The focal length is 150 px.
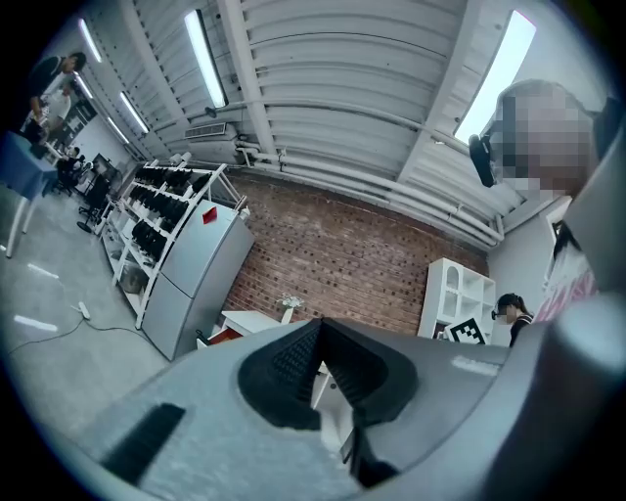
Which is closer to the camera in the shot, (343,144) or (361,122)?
(361,122)

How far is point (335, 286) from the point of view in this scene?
1.58 metres

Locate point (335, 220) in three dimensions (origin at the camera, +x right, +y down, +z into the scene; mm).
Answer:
(217, -325, 1894)

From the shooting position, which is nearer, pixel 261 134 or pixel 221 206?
pixel 221 206

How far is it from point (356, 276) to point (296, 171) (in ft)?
5.13

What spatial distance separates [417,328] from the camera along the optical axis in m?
1.37

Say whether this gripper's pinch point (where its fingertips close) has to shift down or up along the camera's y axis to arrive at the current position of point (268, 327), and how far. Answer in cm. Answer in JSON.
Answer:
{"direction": "down", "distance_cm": 64.0}

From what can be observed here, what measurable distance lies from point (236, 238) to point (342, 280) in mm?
1201

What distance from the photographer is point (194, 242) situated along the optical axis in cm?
112.2

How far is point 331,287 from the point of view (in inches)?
62.19

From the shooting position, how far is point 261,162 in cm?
200.3

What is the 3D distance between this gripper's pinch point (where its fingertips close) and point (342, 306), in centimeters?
153.0

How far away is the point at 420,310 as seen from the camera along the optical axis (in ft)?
4.71

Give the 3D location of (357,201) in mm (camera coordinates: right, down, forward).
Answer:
(540, -632, 2015)

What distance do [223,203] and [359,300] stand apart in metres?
2.31

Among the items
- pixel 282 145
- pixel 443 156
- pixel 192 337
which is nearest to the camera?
pixel 192 337

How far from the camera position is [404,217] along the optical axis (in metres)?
1.90

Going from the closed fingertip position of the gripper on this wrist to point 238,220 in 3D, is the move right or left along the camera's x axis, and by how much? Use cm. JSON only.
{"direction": "left", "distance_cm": 77.3}

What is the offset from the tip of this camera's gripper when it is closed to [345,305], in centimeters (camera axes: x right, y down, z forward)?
(27.4, 58.8, 139.1)

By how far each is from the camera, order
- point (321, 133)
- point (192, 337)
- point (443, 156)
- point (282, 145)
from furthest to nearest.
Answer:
point (282, 145)
point (321, 133)
point (443, 156)
point (192, 337)

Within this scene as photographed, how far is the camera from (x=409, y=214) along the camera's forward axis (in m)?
1.85

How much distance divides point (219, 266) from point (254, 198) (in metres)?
1.26

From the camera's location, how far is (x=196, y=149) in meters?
2.12

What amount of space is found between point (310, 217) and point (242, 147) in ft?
5.38

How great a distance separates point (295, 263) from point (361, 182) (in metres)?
1.30

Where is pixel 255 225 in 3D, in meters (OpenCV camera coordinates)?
(-0.854, -0.272, 1.894)

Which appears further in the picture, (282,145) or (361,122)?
(282,145)
